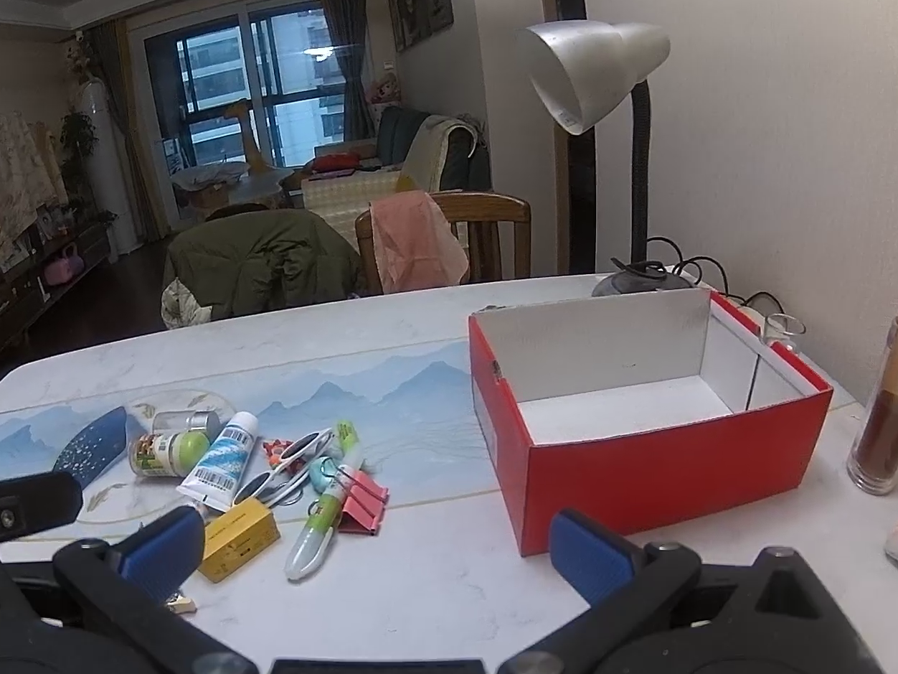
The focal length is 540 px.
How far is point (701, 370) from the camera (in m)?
0.53
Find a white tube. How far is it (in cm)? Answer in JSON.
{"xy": [221, 462], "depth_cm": 48.5}
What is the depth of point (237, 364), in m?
0.70
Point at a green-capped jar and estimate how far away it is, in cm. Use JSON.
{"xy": [169, 453], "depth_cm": 48.9}
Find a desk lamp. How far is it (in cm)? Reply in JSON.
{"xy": [598, 85], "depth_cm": 45.3}
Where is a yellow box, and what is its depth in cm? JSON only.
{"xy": [237, 538], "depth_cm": 39.6}
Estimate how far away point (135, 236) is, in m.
4.46
